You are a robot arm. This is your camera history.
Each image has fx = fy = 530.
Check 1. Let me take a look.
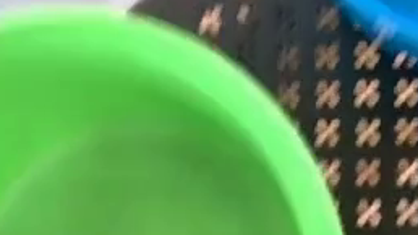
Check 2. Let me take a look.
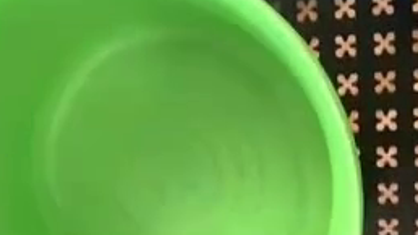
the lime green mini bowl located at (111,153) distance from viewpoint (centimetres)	17.4
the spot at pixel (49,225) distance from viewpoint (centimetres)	17.6
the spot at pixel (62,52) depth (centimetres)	16.2
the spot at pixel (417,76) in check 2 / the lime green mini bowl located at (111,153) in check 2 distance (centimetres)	9.9
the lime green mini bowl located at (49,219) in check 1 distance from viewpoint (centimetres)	16.0
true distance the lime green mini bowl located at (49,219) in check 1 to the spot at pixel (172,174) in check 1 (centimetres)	3.9
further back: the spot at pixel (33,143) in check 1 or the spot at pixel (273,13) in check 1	spot at pixel (273,13) in check 1
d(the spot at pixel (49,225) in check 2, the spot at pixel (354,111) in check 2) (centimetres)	10.5
